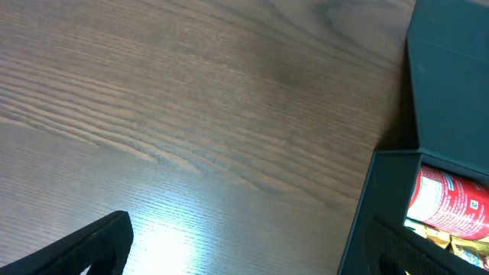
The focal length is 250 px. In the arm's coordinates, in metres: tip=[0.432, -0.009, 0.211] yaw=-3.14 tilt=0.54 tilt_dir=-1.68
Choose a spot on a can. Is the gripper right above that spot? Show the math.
Can: pixel (448, 202)
Spot straight below the gripper: (233, 177)
Offset right in the picture ≈ 0.220 m
Offset up in the picture ≈ -0.018 m
Picture right, in the arm's axes = (cos(yaw), sin(yaw)) = (cos(-3.14), sin(-3.14)) = (-1.000, -0.002)
Picture up, in the arm's axes = (-sin(yaw), cos(yaw)) = (0.002, -1.000)
Move = offset right × picture right + offset up × picture up = 0.220 × (-1.000, -0.002) + (-0.018) × (0.002, -1.000) = (-0.220, 0.018) m
New position = tip + move = (0.432, -0.009) + (-0.220, 0.018) = (0.212, 0.009) m
Distance to move = √((-0.220)² + 0.018²) = 0.221 m
Lined up (within 0.02 m)? 0.221 ≥ 0.02, so no
